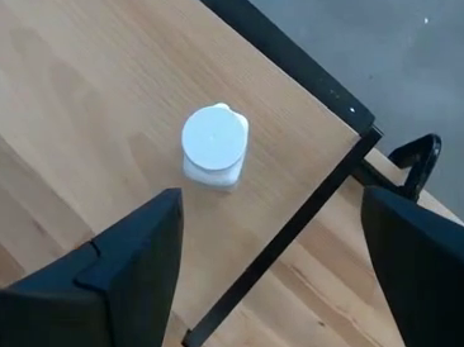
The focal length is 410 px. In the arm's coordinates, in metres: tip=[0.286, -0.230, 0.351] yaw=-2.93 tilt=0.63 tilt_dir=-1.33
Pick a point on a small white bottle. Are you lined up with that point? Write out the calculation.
Small white bottle: pixel (216, 127)
Where the gripper would land if lowered vertically: (260, 232)
Offset right in the picture ~ -0.028 m
Offset up in the picture ~ 0.058 m
Picture right, in the arm's axes = (cos(yaw), sin(yaw)) = (cos(-2.93), sin(-2.93)) = (-0.978, -0.210)
Picture up, in the arm's axes = (-sin(yaw), cos(yaw)) = (0.210, -0.978)
Move = offset right * picture right + offset up * picture up = -0.028 * (-0.978, -0.210) + 0.058 * (0.210, -0.978) = (0.040, -0.051) m
New position = tip + move = (0.286, -0.230) + (0.040, -0.051) = (0.326, -0.281) m
Length of the move = sqrt(0.040**2 + (-0.051)**2) = 0.065 m
Lined up (within 0.02 m)? 0.065 >= 0.02, so no
